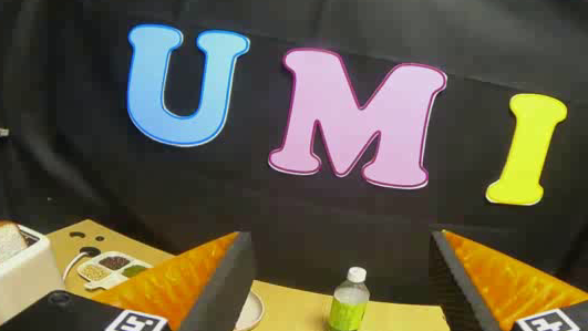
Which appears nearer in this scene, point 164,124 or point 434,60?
point 434,60

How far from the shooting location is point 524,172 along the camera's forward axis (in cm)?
72.6

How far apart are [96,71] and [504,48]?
1.054 metres

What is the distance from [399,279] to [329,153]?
0.405 m

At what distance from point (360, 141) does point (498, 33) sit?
0.423 metres

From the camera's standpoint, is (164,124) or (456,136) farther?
(164,124)

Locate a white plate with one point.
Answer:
(249, 312)

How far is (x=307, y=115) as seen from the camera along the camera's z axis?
78.2 centimetres

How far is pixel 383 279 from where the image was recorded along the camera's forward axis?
849mm

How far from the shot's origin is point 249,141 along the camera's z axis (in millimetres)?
825

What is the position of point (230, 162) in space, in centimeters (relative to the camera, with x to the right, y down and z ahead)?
(-14.8, -0.5, 84.8)

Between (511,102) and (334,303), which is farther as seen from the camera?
(511,102)

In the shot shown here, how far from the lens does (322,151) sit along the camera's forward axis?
798 millimetres

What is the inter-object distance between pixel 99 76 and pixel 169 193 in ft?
1.356

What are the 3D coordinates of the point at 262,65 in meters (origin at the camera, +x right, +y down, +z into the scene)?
(-0.073, -0.250, 0.779)

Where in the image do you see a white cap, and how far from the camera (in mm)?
[357,276], 572 mm

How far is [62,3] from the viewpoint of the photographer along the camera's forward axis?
2.869 feet

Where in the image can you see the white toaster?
(2, 279)

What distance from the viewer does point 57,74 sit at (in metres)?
0.925

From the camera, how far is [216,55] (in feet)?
2.602
